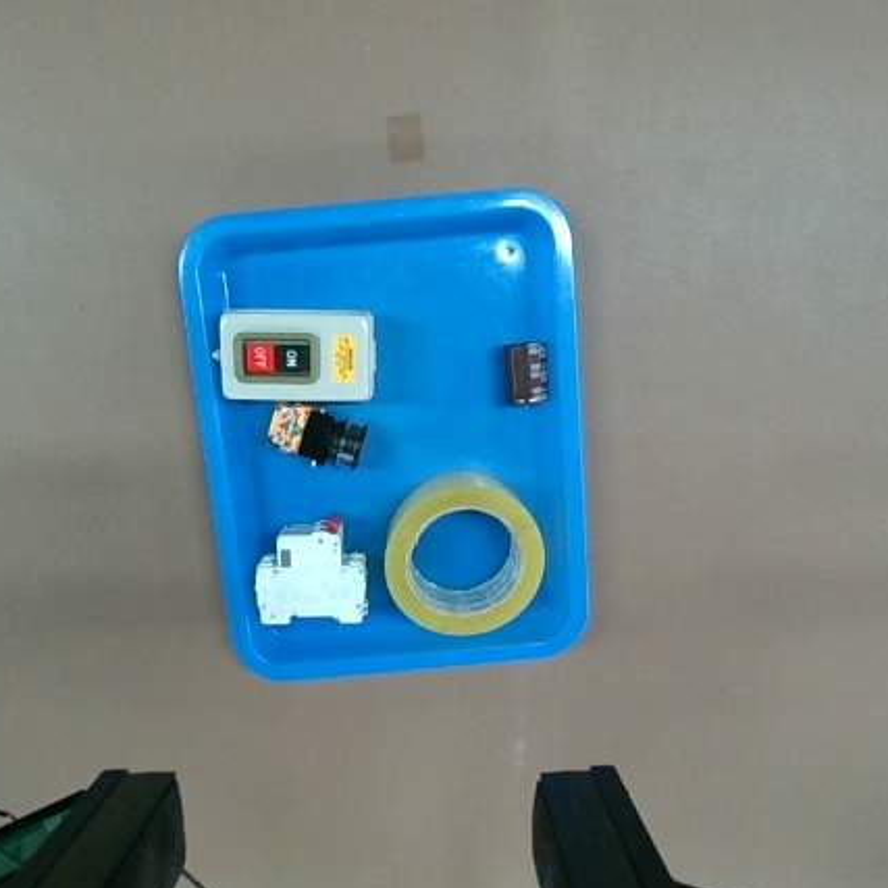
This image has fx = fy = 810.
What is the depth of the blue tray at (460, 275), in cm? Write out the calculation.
True span: about 33.1 cm
Opposite edges: (370, 203), (412, 667)
Apparent span = sqrt((412 - 370)^2 + (667 - 203)^2) = 466 px
Distance = focal length * true span / apparent span = 810 * 33.1 / 466 = 57.5 cm
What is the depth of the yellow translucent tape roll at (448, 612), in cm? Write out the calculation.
True span: about 11.6 cm
Opposite edges: (464, 473), (464, 635)
Apparent span = 635 - 473 = 162 px
Distance = focal length * true span / apparent span = 810 * 11.6 / 162 = 58.0 cm
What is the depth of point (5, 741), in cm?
64.6
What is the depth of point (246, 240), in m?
0.54
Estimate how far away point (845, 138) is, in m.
0.55
